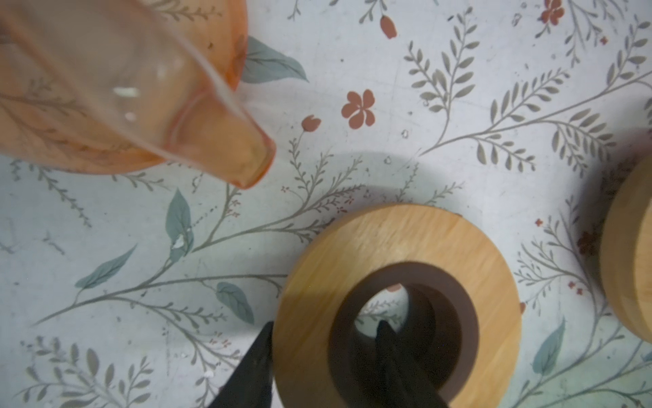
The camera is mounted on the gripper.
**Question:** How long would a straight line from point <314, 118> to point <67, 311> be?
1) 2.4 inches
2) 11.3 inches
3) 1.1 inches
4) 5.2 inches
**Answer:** 4

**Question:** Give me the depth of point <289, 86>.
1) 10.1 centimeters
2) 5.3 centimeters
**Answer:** 1

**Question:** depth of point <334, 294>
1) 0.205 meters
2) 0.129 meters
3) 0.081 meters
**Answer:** 3

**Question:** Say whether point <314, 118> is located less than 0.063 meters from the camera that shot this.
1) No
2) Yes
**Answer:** 1

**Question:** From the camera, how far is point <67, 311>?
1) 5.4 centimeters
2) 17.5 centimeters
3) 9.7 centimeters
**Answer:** 3

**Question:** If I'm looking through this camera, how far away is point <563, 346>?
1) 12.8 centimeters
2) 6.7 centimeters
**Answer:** 1

